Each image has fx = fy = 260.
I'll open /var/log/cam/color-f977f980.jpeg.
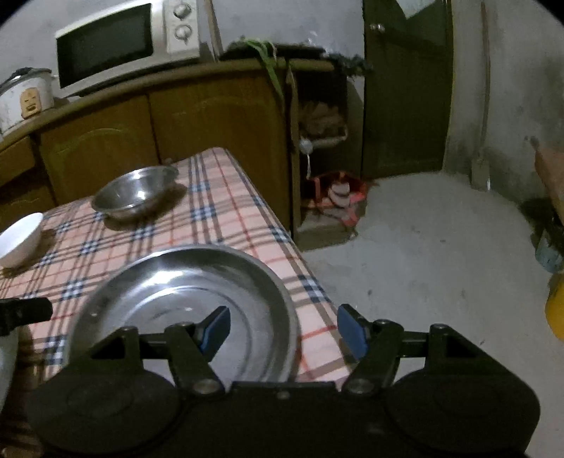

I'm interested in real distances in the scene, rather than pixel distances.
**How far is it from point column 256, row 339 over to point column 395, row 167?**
~170.9 cm.

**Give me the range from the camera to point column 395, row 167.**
~159.7 cm.

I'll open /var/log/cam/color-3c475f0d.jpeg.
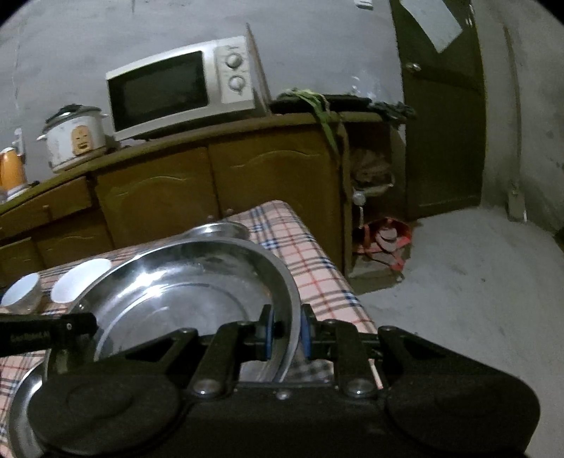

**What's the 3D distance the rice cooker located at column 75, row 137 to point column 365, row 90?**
~115.9 cm.

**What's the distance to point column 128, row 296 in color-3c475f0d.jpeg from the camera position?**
~20.7 cm.

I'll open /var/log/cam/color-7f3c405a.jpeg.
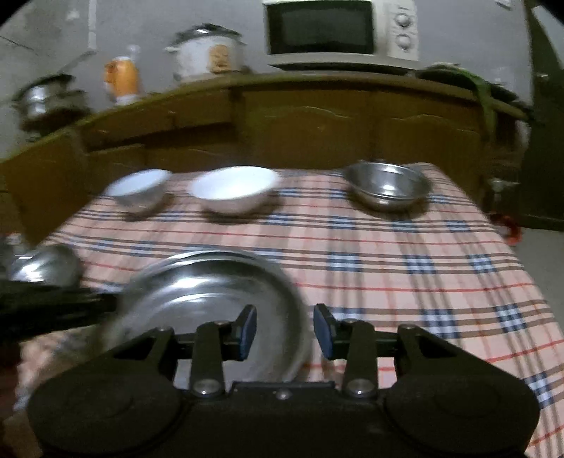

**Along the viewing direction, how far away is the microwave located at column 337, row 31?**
~56.7 cm.

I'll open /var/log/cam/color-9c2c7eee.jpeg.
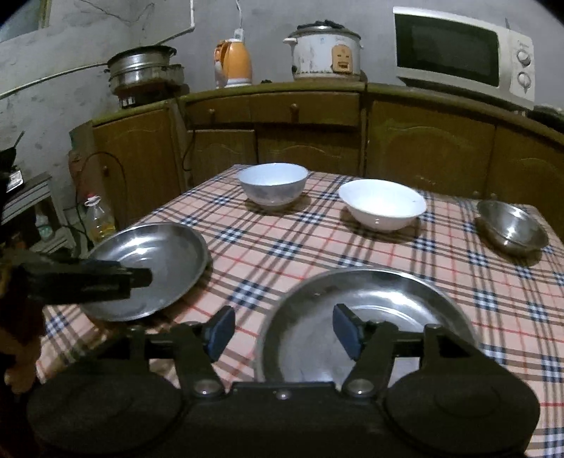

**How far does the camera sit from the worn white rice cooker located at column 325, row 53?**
~73.0 cm.

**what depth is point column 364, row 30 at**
~85.4 cm.

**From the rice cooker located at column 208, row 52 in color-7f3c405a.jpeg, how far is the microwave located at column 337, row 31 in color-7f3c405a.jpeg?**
~46.4 cm.

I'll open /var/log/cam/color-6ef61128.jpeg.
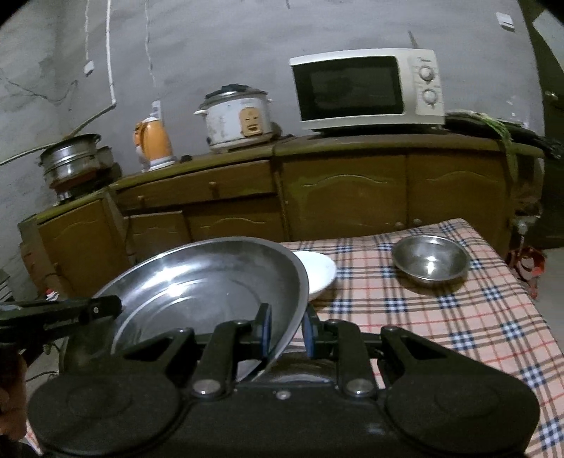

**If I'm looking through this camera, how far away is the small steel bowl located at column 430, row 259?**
~51.0 cm.

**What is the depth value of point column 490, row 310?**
~34.6 cm.

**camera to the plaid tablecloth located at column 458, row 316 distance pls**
~36.5 cm.

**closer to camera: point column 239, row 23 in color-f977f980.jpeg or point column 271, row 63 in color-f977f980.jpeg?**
Point column 271, row 63 in color-f977f980.jpeg.

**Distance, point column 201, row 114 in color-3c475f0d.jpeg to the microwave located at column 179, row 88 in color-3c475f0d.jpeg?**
~11.4 cm.

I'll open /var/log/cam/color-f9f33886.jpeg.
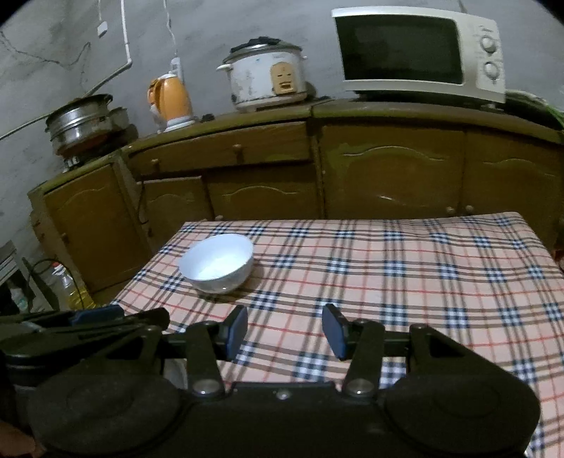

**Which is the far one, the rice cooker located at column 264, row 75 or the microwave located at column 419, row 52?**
The rice cooker.

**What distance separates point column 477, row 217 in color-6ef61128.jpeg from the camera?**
~66.1 cm.

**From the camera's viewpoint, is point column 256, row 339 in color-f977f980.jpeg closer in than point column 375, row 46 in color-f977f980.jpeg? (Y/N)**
Y.

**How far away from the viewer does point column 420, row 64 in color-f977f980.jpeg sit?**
~119.9 cm.

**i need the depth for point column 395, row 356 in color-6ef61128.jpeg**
~7.0 cm.

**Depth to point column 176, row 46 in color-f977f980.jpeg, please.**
~53.3 cm.

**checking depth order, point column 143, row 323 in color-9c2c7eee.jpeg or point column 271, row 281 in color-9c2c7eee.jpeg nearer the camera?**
Point column 143, row 323 in color-9c2c7eee.jpeg.

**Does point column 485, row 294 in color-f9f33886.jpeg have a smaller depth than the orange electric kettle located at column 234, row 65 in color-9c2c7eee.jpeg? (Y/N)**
Y.

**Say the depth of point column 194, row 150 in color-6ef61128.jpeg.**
~133.5 cm.

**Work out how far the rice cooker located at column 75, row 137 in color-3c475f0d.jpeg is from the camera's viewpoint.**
~69.1 cm.

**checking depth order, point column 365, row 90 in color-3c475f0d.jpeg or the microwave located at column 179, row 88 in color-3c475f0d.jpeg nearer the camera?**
The microwave located at column 179, row 88 in color-3c475f0d.jpeg.

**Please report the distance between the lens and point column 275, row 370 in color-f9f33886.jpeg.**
~31.1 cm.

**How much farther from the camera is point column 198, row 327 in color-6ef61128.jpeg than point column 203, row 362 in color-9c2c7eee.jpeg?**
11.8 cm.

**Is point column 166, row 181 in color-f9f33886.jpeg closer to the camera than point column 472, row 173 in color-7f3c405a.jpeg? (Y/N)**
N.

